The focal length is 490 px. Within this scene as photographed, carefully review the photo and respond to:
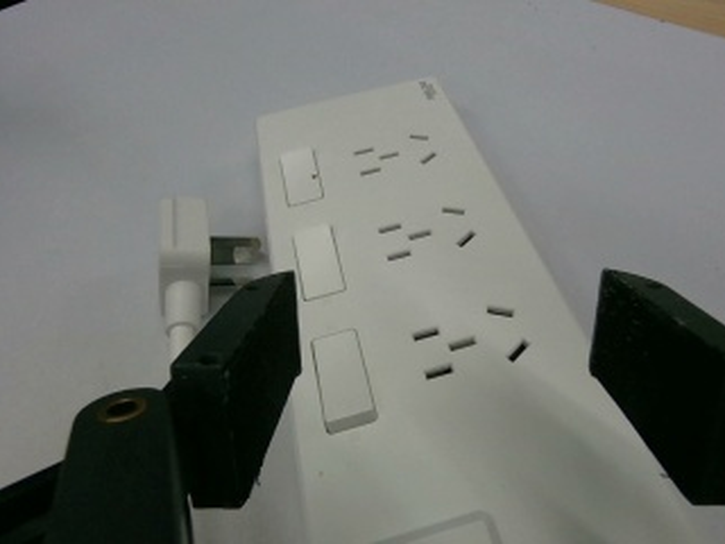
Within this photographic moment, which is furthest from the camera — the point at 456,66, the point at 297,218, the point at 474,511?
the point at 456,66

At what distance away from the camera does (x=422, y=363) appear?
13.7 centimetres

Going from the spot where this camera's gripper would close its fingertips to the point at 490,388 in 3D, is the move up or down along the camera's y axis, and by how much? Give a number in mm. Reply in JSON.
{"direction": "down", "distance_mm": 25}

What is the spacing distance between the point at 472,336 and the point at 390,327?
24 millimetres

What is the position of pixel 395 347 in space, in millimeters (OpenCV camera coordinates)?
(10, 22, 142)

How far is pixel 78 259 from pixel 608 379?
8.44 inches

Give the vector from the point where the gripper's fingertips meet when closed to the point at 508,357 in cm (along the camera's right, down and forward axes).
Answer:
(2.2, 1.7, 2.3)

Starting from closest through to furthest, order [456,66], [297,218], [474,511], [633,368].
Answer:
[633,368]
[474,511]
[297,218]
[456,66]

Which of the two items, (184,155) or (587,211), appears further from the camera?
(184,155)

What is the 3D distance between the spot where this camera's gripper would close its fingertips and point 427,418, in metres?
0.036

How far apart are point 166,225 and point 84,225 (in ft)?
0.285

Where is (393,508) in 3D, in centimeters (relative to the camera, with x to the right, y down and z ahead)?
(0.7, 5.6, 11.6)

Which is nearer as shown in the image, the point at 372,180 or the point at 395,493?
the point at 395,493

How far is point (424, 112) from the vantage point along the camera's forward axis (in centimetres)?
20.7

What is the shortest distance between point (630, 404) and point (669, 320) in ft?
0.063

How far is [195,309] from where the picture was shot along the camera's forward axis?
0.543ft

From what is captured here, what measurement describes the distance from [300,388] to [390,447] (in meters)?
0.031

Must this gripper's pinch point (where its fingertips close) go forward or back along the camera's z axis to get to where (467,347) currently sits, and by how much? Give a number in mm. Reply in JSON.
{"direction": "forward", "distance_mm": 27}

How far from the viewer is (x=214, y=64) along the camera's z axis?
1.011 feet

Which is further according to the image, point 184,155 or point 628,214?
point 184,155

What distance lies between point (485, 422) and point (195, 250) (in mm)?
107

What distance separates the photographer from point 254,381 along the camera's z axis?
7.6 centimetres

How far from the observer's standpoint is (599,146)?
0.703 ft

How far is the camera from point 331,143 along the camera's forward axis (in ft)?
0.670

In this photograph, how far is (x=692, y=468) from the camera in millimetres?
69

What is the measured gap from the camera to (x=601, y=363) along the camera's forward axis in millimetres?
92

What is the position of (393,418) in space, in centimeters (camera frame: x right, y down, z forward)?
(0.8, 3.8, 12.9)
